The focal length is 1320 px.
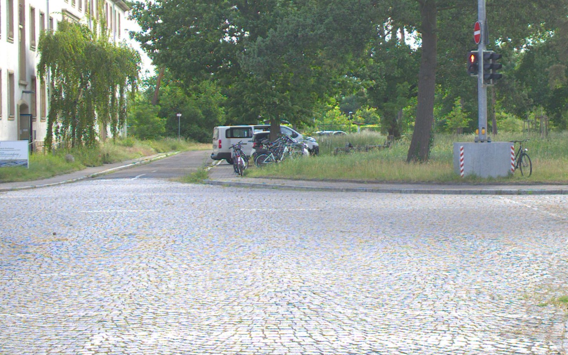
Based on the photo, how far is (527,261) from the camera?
15224 mm

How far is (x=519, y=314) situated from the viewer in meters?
11.2

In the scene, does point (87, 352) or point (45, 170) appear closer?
point (87, 352)

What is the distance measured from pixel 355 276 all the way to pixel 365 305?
7.35ft

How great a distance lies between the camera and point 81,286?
12.8 metres

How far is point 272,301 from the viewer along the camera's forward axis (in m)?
11.4

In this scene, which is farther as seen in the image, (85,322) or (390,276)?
(390,276)

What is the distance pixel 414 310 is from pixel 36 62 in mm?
54121

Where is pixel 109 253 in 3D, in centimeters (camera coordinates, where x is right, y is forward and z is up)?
(-214, 1619, -92)

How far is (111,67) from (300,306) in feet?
179

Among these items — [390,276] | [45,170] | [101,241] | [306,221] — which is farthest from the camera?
[45,170]

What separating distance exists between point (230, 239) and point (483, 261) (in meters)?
3.99

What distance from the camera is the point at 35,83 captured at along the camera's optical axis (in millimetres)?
62315

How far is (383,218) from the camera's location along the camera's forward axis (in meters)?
22.3

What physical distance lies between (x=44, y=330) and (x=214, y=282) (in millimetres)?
3129

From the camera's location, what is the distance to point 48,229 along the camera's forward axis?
810 inches

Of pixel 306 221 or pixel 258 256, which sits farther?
pixel 306 221

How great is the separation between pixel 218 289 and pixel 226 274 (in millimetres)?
1380

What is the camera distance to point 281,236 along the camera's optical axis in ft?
61.2

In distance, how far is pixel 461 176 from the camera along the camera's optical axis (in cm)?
3487

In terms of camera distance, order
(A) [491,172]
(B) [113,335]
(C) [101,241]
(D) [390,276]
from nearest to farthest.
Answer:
(B) [113,335] < (D) [390,276] < (C) [101,241] < (A) [491,172]

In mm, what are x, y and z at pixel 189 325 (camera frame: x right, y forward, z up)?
(-728, 10222, -1135)

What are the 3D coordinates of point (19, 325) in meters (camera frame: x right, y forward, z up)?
(-2.08, 10.42, -1.16)
